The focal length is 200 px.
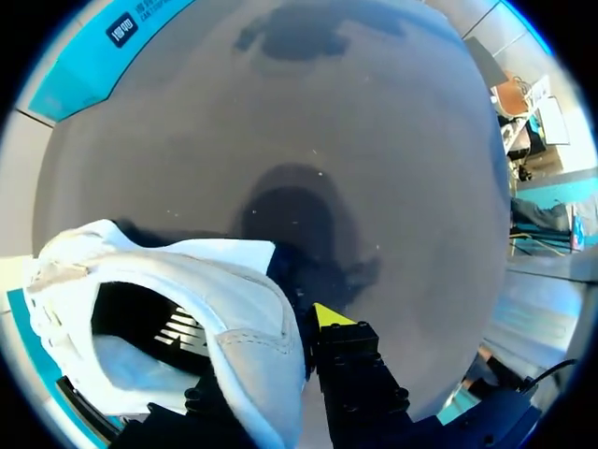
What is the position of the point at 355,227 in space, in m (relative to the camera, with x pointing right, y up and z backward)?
(0.046, 0.001, -0.154)

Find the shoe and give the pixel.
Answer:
(245,313)

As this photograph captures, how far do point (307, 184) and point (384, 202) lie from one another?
6.7 centimetres

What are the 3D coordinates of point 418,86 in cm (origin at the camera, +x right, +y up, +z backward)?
(14.8, 17.5, -16.0)

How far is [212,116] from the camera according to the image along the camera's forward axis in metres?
0.147

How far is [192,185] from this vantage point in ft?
0.479

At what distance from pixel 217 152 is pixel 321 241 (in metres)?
0.114

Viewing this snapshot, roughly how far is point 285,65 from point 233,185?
139mm

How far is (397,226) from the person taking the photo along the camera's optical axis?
0.156 m

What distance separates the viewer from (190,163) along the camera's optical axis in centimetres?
14.6

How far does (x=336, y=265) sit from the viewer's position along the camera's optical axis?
15.3 cm

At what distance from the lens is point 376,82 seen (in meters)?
0.157

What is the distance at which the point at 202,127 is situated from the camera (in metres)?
0.146

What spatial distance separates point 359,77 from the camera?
155mm

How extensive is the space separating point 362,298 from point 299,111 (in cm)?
17.0
